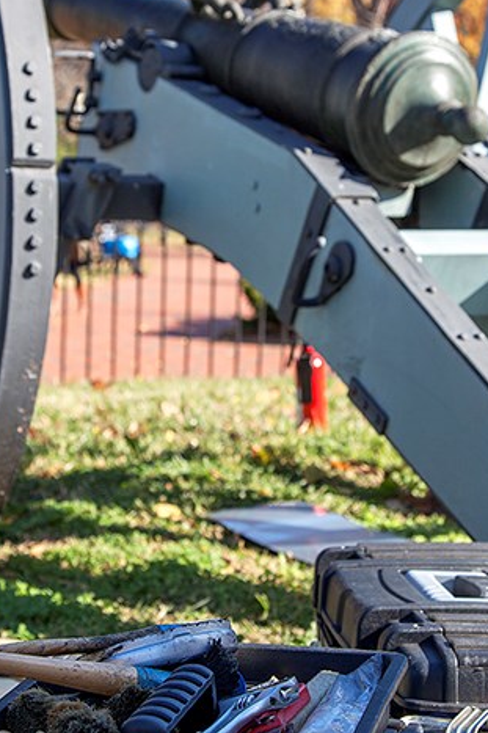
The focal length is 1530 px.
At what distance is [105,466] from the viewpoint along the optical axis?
6337mm

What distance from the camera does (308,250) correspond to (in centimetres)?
413

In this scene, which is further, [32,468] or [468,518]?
[32,468]

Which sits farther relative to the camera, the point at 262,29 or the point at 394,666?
the point at 262,29

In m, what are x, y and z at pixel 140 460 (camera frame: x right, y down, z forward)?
(-0.44, 0.40, 6.45)

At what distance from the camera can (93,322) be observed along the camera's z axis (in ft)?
46.2

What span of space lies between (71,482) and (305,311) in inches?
85.7

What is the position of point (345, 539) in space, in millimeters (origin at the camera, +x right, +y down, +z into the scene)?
(347, 587, 5216)

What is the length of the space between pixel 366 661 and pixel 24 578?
2.76m

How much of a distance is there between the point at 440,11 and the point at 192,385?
3.28 metres

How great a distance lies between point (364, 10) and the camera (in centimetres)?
1696

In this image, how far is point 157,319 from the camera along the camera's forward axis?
47.5 ft

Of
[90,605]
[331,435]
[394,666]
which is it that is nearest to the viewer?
[394,666]

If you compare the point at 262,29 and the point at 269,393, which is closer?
the point at 262,29

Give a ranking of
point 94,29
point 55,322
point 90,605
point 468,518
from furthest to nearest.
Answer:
point 55,322 > point 94,29 > point 90,605 > point 468,518

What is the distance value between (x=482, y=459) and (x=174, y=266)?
17.4 metres

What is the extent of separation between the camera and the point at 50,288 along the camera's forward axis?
370 cm

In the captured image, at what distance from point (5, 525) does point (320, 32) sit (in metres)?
2.08

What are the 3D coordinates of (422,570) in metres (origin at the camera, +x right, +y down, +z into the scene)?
(0.32, 0.37, 2.77)

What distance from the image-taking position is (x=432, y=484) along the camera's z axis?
3.63 meters

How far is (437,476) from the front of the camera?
363cm

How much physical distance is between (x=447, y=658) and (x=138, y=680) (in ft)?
1.81

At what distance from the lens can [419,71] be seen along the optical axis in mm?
4257
